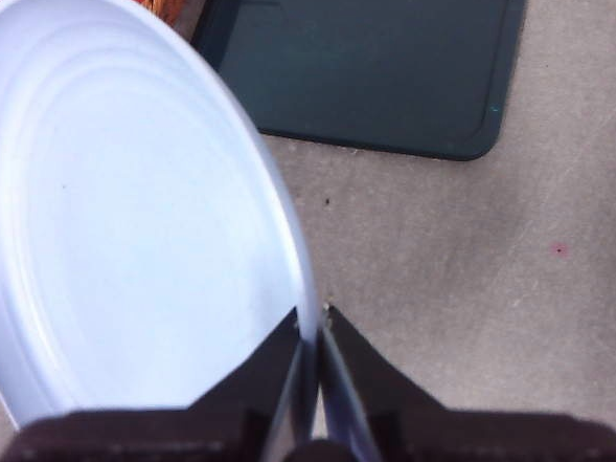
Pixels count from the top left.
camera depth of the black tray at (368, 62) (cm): 37.3
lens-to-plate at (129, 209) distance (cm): 17.7
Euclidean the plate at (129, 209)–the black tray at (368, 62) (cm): 25.9
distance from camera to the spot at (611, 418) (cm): 27.2
